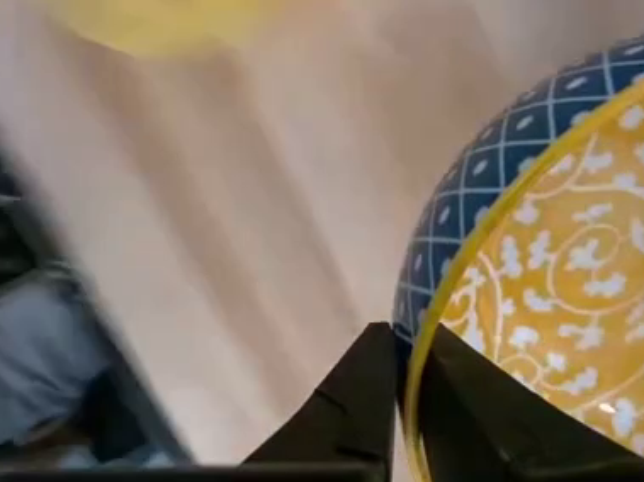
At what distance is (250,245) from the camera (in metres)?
0.25

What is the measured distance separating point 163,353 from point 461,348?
22.8 centimetres

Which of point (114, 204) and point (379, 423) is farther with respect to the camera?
point (114, 204)

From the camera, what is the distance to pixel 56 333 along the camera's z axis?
297 mm

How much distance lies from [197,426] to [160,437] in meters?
0.03

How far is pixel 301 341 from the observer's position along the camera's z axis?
0.25m

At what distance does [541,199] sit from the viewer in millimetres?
120

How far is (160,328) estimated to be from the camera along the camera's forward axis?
0.29 meters

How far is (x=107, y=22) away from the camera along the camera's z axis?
0.24 meters

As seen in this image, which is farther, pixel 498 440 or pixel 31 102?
pixel 31 102

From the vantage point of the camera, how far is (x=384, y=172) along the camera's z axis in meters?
0.21

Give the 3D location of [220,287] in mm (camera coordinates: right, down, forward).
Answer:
(-47, 22, 263)

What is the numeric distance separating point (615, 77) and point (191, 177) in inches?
7.82

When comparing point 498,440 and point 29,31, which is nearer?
point 498,440

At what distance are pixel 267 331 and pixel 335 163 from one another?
8.6cm

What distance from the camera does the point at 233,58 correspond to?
22.7cm

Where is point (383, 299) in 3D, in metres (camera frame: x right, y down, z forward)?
(0.025, 0.024, 0.227)
